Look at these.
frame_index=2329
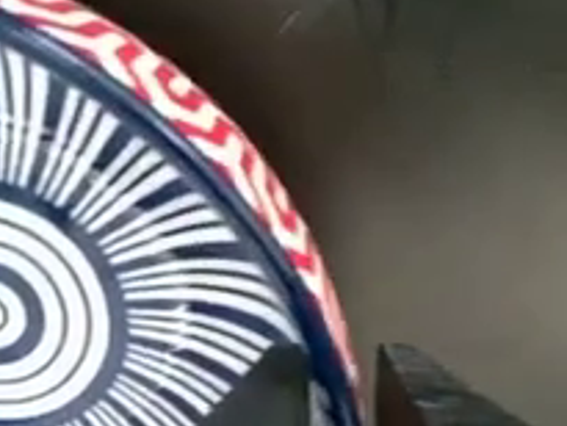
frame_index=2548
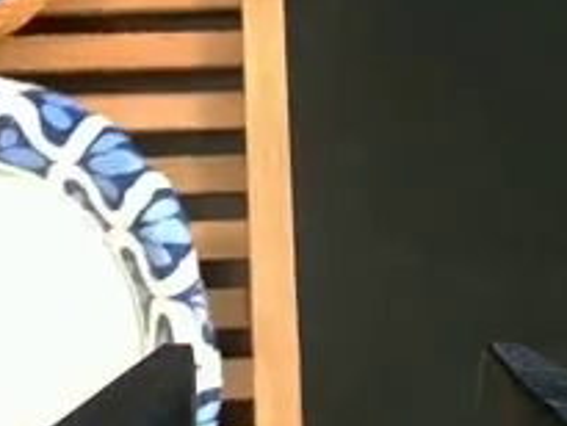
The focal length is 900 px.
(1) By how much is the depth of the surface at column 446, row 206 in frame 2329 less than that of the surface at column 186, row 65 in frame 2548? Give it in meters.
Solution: 0.231 meters
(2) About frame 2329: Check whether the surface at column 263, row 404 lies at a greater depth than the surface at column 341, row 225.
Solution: no
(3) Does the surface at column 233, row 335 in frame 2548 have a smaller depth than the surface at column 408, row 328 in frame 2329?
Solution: no
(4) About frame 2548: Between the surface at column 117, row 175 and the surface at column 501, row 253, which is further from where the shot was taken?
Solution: the surface at column 501, row 253
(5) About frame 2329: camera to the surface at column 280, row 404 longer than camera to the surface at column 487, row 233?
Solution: no
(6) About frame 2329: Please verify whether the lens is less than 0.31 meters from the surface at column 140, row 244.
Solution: yes
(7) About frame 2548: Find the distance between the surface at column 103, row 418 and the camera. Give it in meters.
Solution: 0.083 meters
